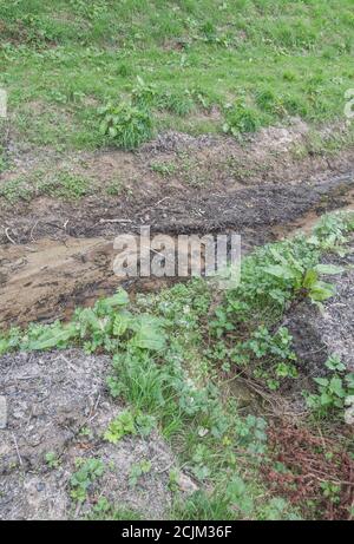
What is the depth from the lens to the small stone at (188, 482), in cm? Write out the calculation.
Edges: (179, 473), (195, 491)
Actual size parallel to the image plane ≈ 17.8 cm
Size in the image = √((195 − 179)² + (491 − 473)²) = 24 px
Focal length ≈ 520 px
Distance from the camera = focal length × actual size / size in the image = 520 × 17.8 / 24 = 385.7 cm
